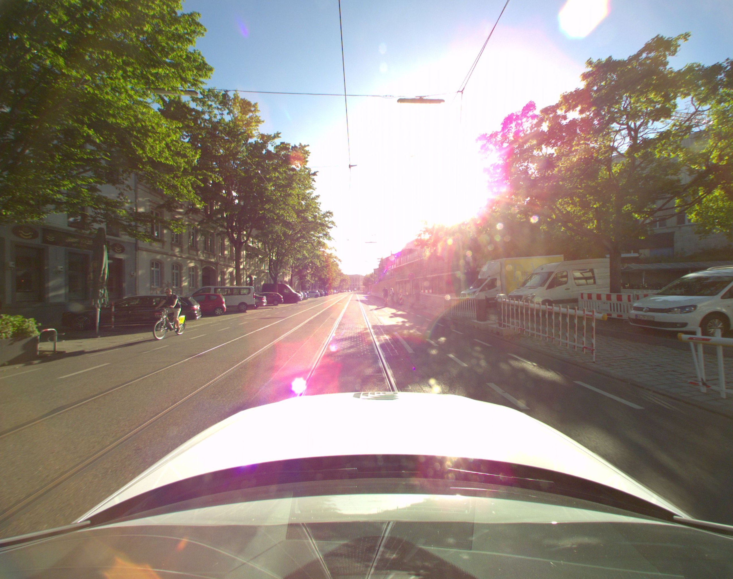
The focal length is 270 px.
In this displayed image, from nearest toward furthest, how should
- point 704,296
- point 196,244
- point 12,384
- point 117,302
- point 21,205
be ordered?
point 12,384
point 704,296
point 21,205
point 117,302
point 196,244

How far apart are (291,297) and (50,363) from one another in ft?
100

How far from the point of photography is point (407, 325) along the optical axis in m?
11.6

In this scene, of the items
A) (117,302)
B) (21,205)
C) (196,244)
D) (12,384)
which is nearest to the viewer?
(12,384)

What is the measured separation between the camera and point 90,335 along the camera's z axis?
10.0 m

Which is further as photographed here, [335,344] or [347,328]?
[347,328]

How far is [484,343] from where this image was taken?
7807 millimetres

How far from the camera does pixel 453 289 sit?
2577 cm

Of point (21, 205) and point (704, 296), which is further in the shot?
point (21, 205)

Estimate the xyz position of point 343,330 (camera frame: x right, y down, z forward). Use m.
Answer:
(-1.04, 1.59, 10.28)

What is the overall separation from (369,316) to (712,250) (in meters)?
39.3

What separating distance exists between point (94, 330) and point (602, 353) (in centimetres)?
1627

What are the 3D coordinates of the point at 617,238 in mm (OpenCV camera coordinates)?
(9817, -1947, 10952)

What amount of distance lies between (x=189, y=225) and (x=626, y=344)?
17535mm

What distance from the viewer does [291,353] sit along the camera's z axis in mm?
6642

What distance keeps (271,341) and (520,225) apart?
2135cm

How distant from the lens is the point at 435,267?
39.9 m

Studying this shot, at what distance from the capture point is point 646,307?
25.3ft

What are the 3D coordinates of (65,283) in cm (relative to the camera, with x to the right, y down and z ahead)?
(-1529, -22, 1369)

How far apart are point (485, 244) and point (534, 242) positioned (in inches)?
217

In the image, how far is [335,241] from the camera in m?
32.7

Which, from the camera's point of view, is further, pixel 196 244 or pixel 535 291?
pixel 196 244

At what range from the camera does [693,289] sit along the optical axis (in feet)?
27.7
